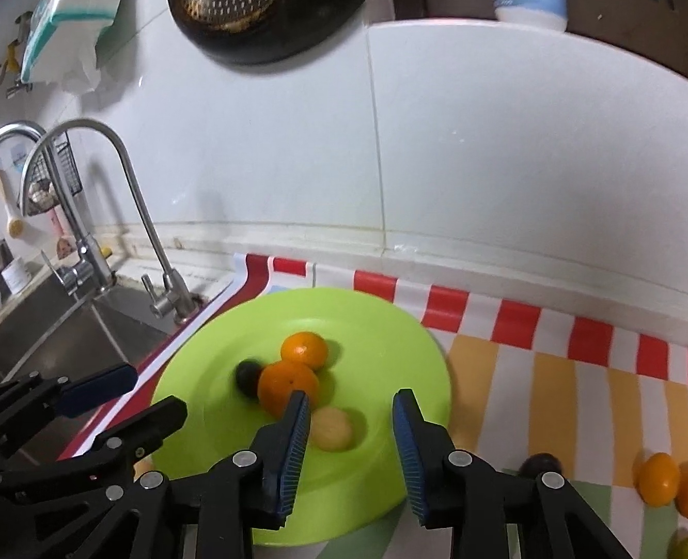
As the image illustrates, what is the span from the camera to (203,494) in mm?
56

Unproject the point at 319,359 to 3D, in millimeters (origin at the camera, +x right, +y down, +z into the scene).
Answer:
(-18, 57, 221)

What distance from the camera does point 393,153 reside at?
244 millimetres

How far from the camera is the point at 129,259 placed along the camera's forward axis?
49.9cm

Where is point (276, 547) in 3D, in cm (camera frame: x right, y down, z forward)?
(-3.9, 14.6, 12.7)

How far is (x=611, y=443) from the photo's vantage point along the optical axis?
13.9 centimetres

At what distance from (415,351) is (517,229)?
13.1 cm

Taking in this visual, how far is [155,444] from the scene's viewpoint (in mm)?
109

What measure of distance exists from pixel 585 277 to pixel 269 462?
0.901ft

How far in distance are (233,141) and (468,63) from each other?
23.6 cm

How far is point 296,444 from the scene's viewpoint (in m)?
0.083

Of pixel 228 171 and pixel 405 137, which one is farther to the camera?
pixel 228 171

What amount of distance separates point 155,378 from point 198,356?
2.29 inches

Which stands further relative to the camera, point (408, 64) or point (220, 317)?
point (220, 317)

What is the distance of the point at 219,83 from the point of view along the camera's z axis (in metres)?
0.264

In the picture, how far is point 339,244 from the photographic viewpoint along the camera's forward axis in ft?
1.020

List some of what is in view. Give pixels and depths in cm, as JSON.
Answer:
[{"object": "plum", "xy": [247, 377], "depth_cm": 21.9}, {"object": "pale fruit", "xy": [329, 427], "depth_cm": 16.9}]

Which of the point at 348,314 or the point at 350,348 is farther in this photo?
the point at 348,314
